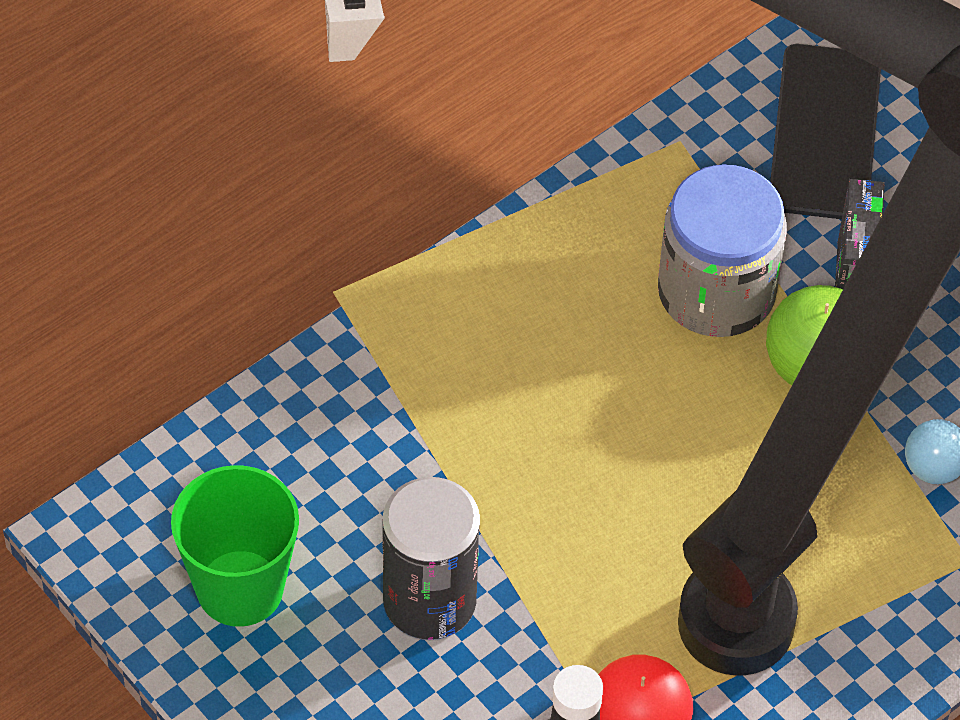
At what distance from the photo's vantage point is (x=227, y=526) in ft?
8.532

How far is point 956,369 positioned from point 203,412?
55.5 centimetres

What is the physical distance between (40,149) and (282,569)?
4.132 feet

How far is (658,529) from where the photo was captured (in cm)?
264.6

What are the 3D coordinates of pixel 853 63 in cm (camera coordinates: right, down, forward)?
(29.0, -23.0, 286.0)

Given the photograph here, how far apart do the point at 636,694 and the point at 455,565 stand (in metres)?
0.151

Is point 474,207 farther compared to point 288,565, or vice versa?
point 474,207

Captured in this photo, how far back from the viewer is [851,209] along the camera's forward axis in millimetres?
2696

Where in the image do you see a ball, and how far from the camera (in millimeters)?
(934, 451), 2635 millimeters

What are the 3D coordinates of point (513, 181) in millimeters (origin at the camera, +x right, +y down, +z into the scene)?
(34, -179, 3699)

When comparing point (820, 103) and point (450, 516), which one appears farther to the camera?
point (820, 103)

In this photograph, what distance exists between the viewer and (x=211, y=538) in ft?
8.535

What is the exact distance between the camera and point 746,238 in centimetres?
265.1

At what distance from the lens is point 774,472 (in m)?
2.356

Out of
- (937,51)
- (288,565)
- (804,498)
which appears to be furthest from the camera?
(288,565)

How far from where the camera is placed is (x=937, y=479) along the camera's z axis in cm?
264.5

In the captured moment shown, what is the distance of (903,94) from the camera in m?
2.856

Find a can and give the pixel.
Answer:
(430, 558)

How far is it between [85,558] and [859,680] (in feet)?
1.818
